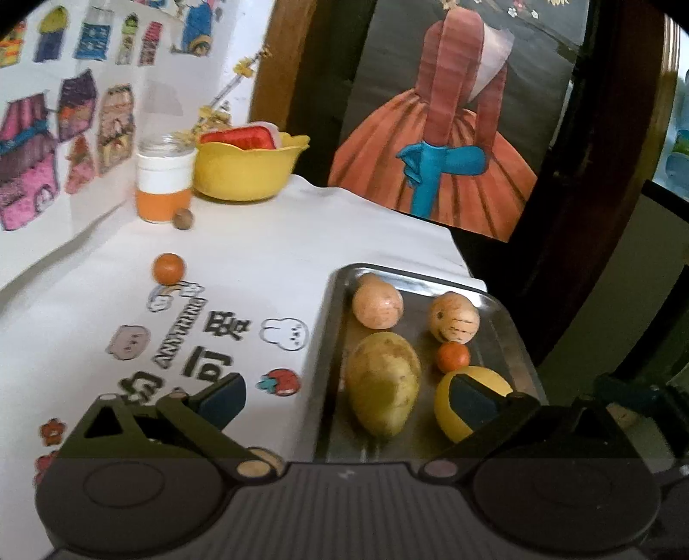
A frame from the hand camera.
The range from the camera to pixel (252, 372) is 223 mm.
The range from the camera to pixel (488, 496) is 49 mm.
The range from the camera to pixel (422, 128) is 731 mm.
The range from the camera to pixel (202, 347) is 227 mm.
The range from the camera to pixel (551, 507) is 42 mm.
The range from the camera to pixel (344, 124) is 730 mm.
